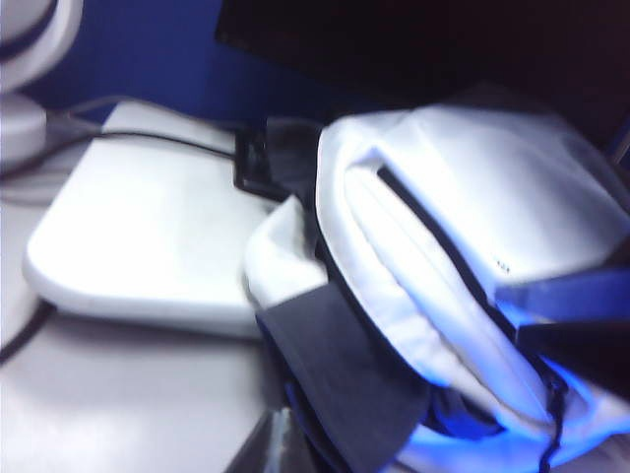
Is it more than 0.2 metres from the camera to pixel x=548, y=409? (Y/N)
Y.
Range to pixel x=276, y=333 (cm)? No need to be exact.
27 centimetres.
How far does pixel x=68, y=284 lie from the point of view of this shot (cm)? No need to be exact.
27 centimetres.
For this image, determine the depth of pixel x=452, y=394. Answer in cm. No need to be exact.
27 centimetres.
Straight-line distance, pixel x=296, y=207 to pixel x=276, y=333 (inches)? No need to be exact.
6 inches.
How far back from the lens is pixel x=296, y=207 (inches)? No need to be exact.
15 inches.
